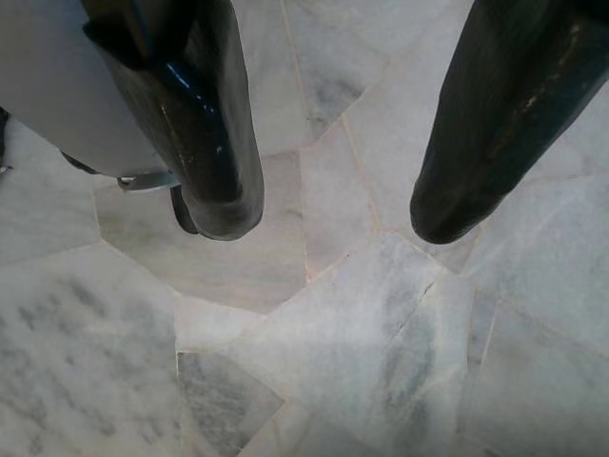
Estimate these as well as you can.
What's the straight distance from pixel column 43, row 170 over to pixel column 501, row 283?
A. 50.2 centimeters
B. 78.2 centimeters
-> B
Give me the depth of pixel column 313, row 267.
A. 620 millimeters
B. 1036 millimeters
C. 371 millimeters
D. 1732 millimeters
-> A
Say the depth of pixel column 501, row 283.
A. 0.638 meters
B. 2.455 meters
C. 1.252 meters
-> A
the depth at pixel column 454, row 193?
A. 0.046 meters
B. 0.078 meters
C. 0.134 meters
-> B
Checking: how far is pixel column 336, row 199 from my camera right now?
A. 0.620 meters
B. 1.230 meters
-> A
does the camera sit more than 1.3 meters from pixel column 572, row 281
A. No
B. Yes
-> A
